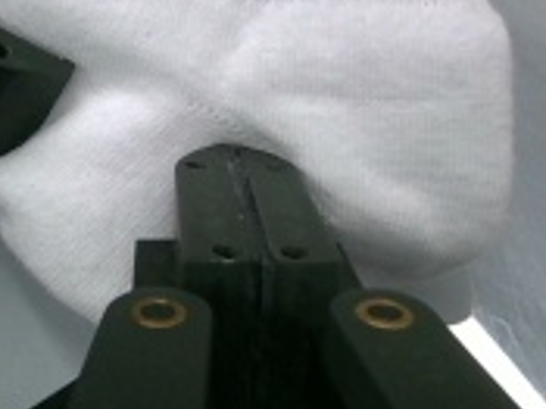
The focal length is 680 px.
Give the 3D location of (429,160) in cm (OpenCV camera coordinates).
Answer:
(1.9, -0.6, 8.8)

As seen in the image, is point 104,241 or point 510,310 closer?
point 104,241

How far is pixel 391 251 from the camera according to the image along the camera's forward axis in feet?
0.299

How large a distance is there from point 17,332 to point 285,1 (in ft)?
0.264

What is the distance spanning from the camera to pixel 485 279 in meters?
0.120

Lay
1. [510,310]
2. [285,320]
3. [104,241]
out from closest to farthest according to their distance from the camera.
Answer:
[285,320] → [104,241] → [510,310]

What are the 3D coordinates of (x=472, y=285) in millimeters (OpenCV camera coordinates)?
(32, 13, 120)

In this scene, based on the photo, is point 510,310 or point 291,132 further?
point 510,310

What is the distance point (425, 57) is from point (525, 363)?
0.055 m

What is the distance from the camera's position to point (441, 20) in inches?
3.33

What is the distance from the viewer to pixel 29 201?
9.4cm

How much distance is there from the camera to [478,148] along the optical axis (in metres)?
0.089

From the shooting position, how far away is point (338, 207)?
0.089 meters

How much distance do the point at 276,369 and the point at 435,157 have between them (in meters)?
0.033

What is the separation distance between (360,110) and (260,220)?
2.0 cm

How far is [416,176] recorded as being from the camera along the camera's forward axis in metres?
0.088

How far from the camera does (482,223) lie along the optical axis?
3.60 inches

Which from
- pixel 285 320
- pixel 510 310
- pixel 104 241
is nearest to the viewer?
pixel 285 320

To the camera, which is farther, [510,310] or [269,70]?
[510,310]

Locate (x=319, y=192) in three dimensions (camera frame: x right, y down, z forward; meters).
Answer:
(0.006, -0.002, 0.089)

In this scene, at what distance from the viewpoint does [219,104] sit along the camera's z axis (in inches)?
3.50

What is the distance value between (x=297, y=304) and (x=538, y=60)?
89 millimetres
